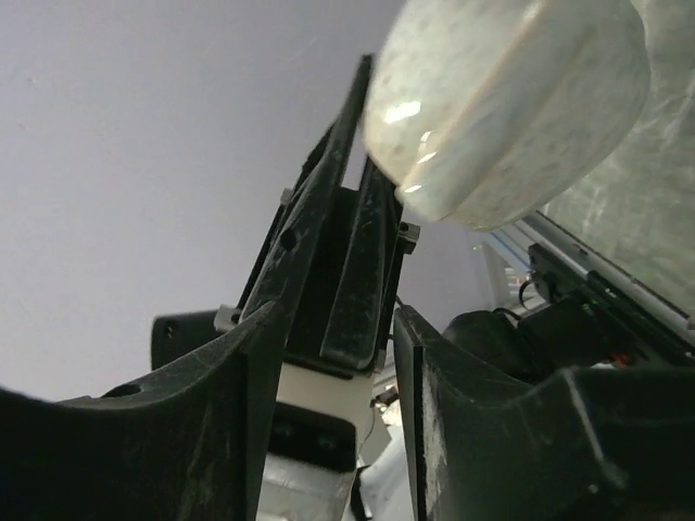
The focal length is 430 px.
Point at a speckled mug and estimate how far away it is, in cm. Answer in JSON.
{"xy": [501, 98], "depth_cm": 12.2}
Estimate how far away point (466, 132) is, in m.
0.129
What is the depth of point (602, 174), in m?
0.297
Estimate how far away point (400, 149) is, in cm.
15.2
